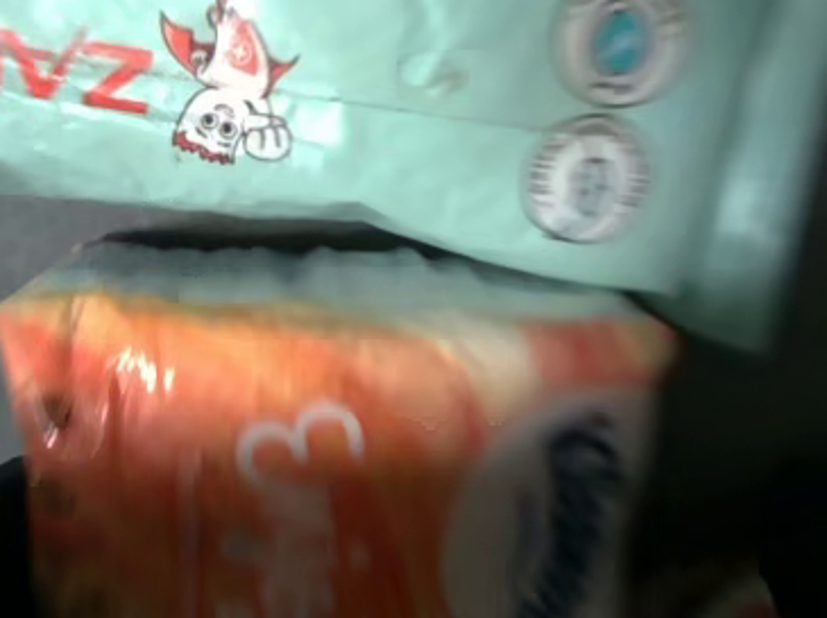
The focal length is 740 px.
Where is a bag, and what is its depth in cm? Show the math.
Pixel: (334, 428)
Endpoints: (26, 444), (644, 444)
Span in the image = 644 - 26 = 618 px
Physical span ~ 6.5 cm
Distance from the camera = focal length * physical span / span in the image = 740 * 6.5 / 618 = 7.8 cm
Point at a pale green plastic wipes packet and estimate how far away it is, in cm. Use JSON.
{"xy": [479, 39], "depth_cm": 7.4}
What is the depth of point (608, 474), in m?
0.080
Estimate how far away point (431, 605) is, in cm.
8.0
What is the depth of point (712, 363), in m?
0.108
